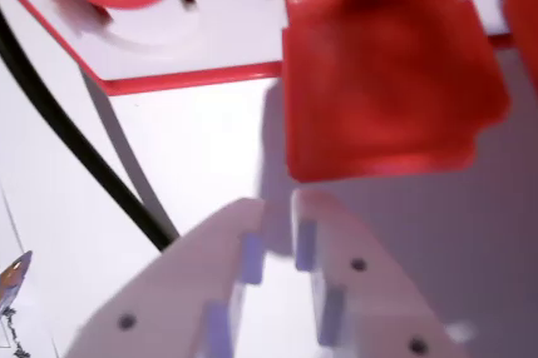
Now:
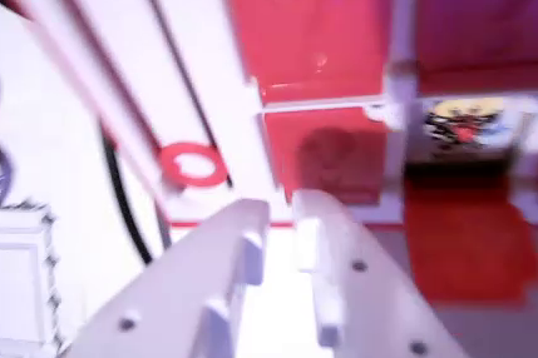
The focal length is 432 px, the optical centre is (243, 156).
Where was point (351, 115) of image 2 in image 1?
out of view
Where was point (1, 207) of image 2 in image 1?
out of view
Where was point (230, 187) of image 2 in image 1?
[186, 1]
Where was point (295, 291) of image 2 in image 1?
hidden
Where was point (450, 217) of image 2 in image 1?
out of view
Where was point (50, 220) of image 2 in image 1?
out of view
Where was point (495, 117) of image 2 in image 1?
out of view
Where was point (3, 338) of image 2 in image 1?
out of view
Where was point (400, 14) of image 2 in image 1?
out of view
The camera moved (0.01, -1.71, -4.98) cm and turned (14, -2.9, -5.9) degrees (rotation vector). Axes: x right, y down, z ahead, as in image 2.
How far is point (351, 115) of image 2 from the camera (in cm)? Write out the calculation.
Same point in image 1: out of view, so can't triangulate
Depth by eye: about 9.6 cm
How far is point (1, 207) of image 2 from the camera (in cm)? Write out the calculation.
Same point in image 1: out of view, so can't triangulate
Depth by eye: about 17.2 cm
